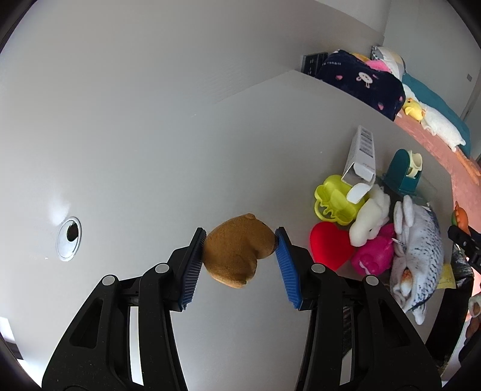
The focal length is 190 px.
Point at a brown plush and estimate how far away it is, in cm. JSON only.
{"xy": [241, 241], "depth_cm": 10.1}
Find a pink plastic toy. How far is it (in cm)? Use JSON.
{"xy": [373, 258], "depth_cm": 12.4}
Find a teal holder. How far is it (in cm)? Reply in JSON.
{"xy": [396, 178], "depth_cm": 17.0}
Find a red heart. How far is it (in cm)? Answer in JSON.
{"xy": [331, 247], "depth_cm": 14.2}
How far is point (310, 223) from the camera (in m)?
0.180
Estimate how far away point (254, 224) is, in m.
0.108
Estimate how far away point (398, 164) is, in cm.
17.0
